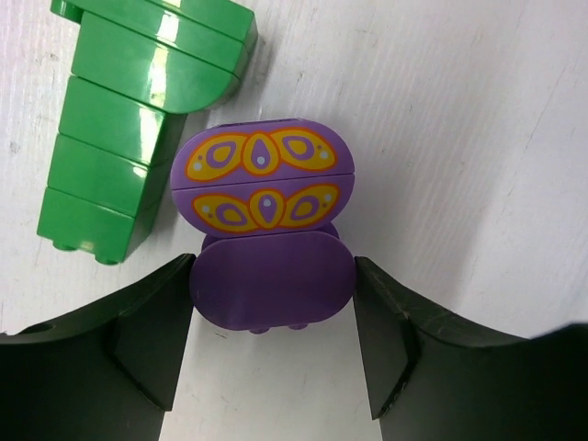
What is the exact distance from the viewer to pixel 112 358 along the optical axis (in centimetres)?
7.7

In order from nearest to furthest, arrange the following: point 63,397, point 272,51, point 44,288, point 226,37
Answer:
point 63,397
point 226,37
point 272,51
point 44,288

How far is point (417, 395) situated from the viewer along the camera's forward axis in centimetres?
7.2

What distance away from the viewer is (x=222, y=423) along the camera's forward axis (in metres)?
0.194

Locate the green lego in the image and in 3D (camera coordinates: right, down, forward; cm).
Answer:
(119,138), at (-5.5, -2.8, 11.9)

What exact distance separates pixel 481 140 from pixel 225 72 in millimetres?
112

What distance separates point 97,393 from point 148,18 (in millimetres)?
103

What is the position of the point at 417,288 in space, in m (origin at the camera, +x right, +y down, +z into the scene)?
(0.063, 0.031, 0.175)

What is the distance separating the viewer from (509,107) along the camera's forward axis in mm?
151

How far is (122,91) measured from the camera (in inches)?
4.49

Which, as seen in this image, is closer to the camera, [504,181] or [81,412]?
[81,412]

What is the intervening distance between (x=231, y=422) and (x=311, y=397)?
4.6 centimetres

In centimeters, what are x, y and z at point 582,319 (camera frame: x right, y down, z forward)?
(15.1, 4.9, 18.2)

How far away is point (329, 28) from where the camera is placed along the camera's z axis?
0.139 m

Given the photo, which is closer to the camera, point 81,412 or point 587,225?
point 81,412

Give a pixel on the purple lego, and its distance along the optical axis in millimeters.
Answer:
(266, 184), 120 millimeters

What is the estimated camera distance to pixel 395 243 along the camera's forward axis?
0.549 ft

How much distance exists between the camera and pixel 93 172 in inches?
4.79

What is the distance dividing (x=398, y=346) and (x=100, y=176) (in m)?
0.107
